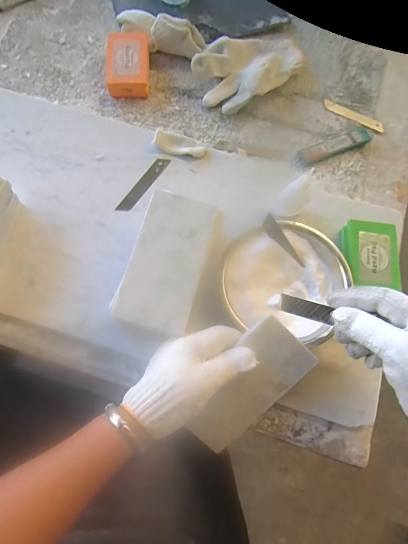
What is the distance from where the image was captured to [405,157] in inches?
21.15

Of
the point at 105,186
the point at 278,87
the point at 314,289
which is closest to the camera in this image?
the point at 314,289

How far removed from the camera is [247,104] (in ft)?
1.801

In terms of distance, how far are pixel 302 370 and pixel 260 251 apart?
141mm

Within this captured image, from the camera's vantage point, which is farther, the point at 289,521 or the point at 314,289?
the point at 289,521

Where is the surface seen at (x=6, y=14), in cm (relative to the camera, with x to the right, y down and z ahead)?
(-33.0, -43.0, 59.2)

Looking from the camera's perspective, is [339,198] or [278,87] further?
[278,87]

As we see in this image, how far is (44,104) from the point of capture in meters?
0.529

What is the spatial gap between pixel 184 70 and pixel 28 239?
36.3cm

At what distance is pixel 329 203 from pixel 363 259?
10.6cm

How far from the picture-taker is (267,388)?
1.243 ft

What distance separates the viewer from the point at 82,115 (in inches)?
20.72

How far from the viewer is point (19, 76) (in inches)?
21.60

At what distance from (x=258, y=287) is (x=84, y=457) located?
0.241 meters

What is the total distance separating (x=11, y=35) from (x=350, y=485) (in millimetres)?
1522

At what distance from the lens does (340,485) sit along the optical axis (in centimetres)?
122.3

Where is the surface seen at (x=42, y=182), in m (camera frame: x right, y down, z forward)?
(-0.219, -0.121, 0.479)

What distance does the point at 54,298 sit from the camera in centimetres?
42.9

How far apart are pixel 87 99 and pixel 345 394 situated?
0.547 metres

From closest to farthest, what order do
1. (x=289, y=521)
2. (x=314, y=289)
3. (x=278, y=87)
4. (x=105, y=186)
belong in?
(x=314, y=289) < (x=105, y=186) < (x=278, y=87) < (x=289, y=521)

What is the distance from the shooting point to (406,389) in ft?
0.965

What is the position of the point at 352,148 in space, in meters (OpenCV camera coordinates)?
(0.222, -0.185, 0.530)

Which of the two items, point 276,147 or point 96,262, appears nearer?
point 96,262
